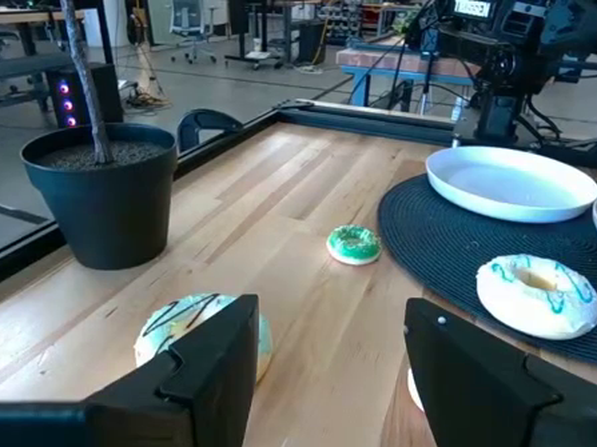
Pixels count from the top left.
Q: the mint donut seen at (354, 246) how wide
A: 4.8 centimetres
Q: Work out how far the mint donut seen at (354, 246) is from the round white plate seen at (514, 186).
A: 28.3 centimetres
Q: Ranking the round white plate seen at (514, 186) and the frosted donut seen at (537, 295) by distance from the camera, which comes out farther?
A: the round white plate
